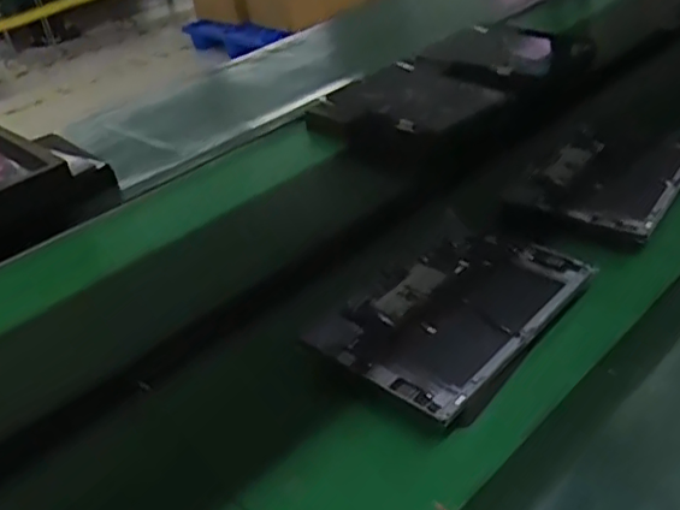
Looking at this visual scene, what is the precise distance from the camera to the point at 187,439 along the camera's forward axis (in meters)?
0.666

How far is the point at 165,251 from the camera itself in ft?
2.479

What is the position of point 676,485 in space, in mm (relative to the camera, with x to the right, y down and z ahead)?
(238, 163, 505)

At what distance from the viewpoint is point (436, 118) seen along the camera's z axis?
42.17 inches

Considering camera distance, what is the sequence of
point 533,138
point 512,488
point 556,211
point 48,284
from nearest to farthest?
point 512,488 < point 556,211 < point 48,284 < point 533,138

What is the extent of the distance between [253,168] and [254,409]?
535 millimetres

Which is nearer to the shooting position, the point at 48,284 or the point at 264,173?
the point at 48,284

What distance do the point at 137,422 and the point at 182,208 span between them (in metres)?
0.413

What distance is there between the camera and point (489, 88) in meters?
1.188

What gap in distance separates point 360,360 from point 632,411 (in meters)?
0.227

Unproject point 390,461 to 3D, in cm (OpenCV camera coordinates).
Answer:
(4.3, 17.7, 61.1)

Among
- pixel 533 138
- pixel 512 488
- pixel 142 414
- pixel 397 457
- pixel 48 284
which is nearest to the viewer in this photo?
pixel 512 488

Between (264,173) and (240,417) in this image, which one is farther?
(264,173)

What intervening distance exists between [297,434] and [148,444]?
0.149 meters

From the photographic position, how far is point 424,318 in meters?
0.684

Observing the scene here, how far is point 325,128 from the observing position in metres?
1.161

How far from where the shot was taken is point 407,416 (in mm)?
595

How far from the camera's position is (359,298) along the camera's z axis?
715 millimetres

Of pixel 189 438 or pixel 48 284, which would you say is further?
pixel 48 284

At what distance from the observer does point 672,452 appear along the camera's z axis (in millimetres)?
524

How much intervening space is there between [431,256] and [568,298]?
6.32 inches

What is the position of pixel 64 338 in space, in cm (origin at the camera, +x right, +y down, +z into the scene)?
(-27.8, 8.4, 71.9)
